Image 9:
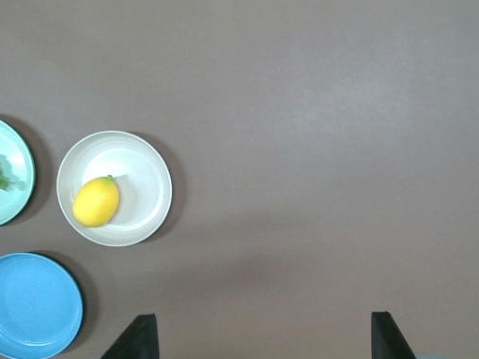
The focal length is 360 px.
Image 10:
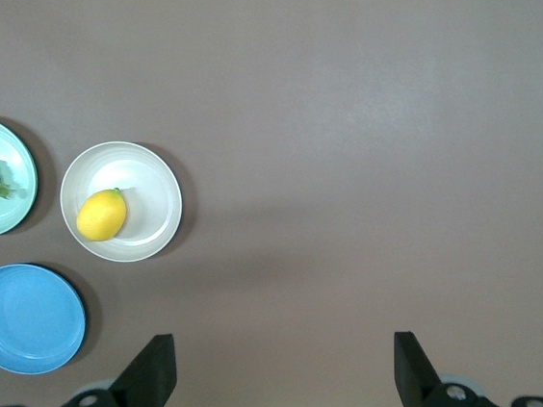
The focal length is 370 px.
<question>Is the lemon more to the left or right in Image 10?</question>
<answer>Left</answer>
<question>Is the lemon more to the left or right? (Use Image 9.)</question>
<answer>Left</answer>
